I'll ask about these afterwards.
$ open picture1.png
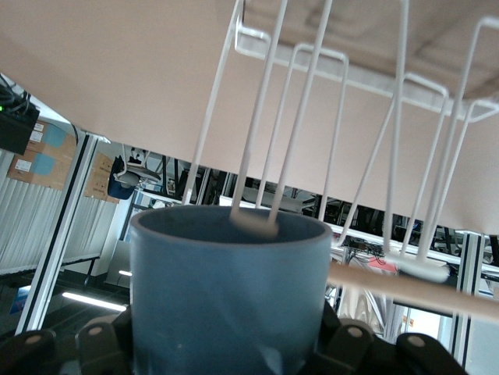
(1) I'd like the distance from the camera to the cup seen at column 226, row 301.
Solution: 89 millimetres.
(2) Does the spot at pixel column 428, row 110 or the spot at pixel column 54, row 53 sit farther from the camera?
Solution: The spot at pixel column 54, row 53.
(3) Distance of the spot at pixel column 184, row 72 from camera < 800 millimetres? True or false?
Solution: True.
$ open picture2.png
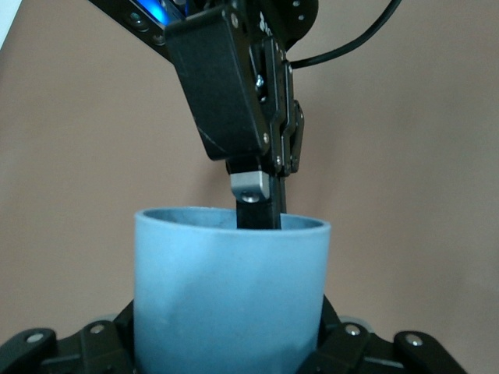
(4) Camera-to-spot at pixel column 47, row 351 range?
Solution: 98 millimetres.
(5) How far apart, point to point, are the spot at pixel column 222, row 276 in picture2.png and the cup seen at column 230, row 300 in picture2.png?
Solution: 8 millimetres.
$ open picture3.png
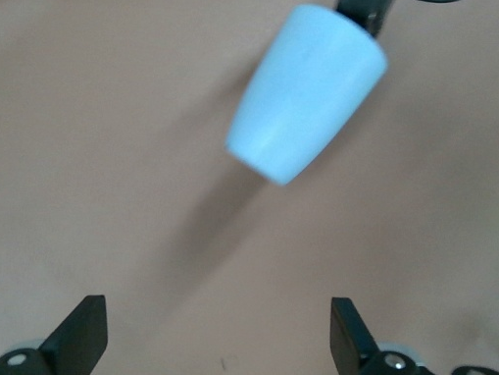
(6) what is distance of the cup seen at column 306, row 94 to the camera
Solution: 305 millimetres.
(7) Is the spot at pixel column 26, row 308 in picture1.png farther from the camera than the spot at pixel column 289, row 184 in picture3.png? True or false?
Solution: True.
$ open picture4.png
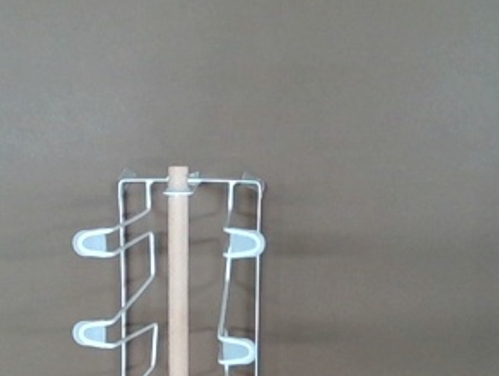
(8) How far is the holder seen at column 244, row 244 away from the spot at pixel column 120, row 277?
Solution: 173 millimetres.
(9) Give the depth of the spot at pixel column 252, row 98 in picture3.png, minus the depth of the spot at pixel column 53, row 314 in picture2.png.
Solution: -150 millimetres.
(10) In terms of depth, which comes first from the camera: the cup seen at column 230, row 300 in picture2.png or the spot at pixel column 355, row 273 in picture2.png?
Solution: The cup seen at column 230, row 300 in picture2.png.
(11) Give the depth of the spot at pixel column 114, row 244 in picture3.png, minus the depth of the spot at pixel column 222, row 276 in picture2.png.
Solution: 465 millimetres.
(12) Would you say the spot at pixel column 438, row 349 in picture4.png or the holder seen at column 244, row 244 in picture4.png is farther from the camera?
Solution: The spot at pixel column 438, row 349 in picture4.png.
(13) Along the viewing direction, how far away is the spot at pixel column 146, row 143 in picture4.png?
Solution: 625 millimetres.
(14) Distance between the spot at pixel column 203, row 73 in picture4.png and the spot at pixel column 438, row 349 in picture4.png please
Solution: 345 millimetres.
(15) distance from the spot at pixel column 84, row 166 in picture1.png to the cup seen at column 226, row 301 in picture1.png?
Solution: 929 millimetres.
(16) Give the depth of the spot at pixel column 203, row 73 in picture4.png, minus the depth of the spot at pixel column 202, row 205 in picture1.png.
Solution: 475 millimetres.
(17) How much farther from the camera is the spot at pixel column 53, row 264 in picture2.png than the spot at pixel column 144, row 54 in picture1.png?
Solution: 148 millimetres.
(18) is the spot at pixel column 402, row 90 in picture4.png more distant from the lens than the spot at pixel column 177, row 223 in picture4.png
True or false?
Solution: True.
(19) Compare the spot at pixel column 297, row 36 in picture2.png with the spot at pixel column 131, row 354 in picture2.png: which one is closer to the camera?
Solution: The spot at pixel column 131, row 354 in picture2.png.
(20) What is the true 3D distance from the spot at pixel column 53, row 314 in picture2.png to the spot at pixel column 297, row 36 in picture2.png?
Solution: 529 millimetres.
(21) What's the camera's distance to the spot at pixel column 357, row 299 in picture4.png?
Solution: 636 millimetres.
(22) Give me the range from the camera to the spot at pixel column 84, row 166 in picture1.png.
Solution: 877 millimetres.
